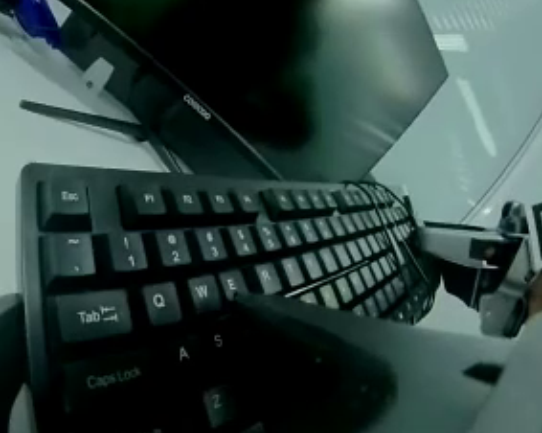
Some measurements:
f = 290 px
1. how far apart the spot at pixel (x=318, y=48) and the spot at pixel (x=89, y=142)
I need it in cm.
Measured in 3D, the distance from the spot at pixel (x=318, y=48) to the spot at pixel (x=89, y=142) is 30.9 cm.
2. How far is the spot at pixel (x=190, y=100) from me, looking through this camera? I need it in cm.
Relative to the camera, the spot at pixel (x=190, y=100) sits at a depth of 31.2 cm.
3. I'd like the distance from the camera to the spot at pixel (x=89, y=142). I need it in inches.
In camera coordinates, the spot at pixel (x=89, y=142) has a depth of 10.5 in.
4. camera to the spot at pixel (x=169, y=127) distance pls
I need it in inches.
The spot at pixel (x=169, y=127) lies at roughly 17.9 in from the camera.
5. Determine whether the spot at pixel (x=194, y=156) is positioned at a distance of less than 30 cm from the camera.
No
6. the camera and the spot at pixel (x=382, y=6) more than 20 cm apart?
Yes
